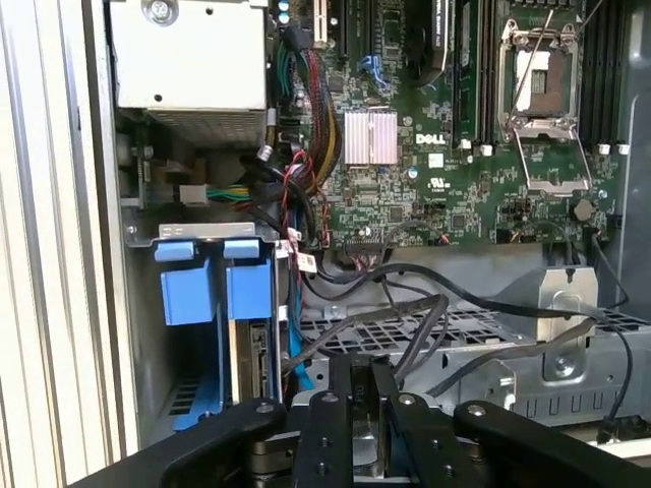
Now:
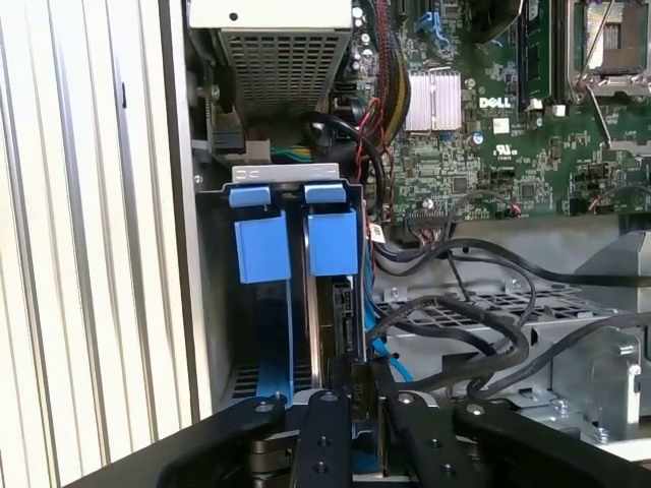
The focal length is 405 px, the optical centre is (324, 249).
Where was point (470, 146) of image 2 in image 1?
[406, 179]
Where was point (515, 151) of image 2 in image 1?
[448, 185]
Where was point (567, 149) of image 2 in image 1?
[495, 184]
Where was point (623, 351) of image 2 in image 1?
[502, 382]
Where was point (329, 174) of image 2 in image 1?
[245, 232]
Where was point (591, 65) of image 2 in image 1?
[519, 108]
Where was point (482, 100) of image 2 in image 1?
[419, 136]
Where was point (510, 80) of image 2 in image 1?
[445, 119]
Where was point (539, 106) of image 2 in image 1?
[468, 146]
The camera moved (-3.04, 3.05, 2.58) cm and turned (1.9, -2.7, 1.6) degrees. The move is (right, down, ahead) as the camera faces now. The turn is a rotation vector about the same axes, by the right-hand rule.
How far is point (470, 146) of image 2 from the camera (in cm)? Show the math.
Same point in image 1: (406, 179)
Lens distortion: small
Corrected for the turn = (406, 179) rotated by (-1.9, 2.7, -1.6) degrees = (424, 190)
Disparity in x = 424 - 470 = -46 px
Pixels from centre = 424 - 324 = 100 px
Depth = (focal length · move right - pixels from centre · move ahead) / disparity = (405 · (-3.04) - 100 · 2.58) / (-46) = (-1231.2 - 258) / (-46) = -1489.2 / (-46) = 32.4 cm
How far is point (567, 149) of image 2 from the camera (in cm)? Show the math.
Same point in image 1: (495, 184)
Lens distortion: small
Corrected for the turn = (495, 184) rotated by (-1.9, 2.7, -1.6) degrees = (515, 191)
Disparity in x = 515 - 567 = -52 px
Pixels from centre = 515 - 324 = 191 px
Depth = (focal length · move right - pixels from centre · move ahead) / disparity = (405 · (-3.04) - 191 · 2.58) / (-52) = (-1231.2 - 492.78) / (-52) = -1723.98 / (-52) = 33.2 cm
